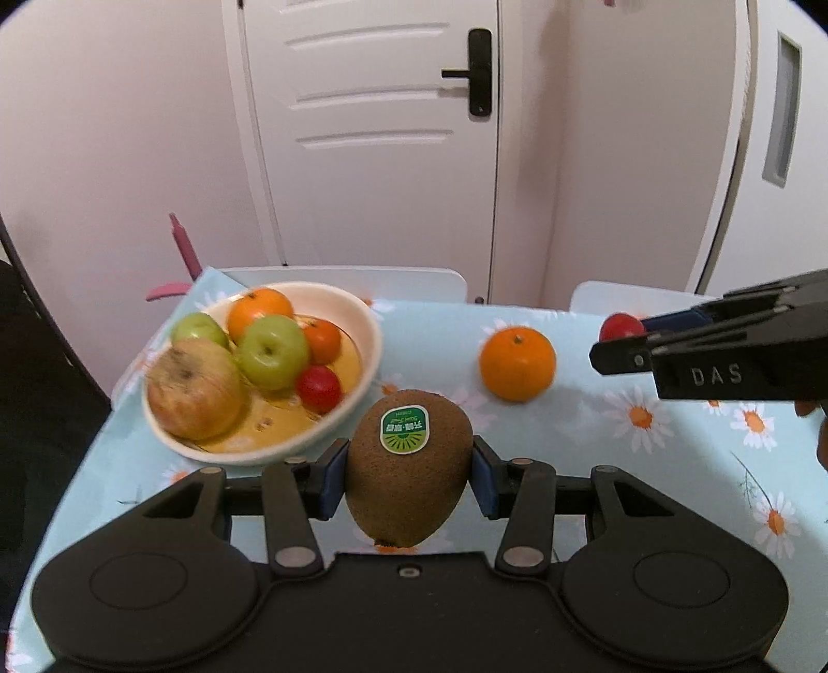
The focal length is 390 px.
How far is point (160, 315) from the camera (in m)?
0.84
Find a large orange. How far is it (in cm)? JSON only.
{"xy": [517, 362], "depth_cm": 26.3}
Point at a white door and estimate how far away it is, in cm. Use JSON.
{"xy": [373, 129], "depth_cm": 102.9}
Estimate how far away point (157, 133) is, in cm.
69.4
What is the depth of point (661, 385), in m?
0.12
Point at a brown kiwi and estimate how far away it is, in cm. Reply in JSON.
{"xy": [408, 466], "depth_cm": 12.6}
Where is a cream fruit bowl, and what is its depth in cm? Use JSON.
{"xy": [357, 310], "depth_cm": 32.5}
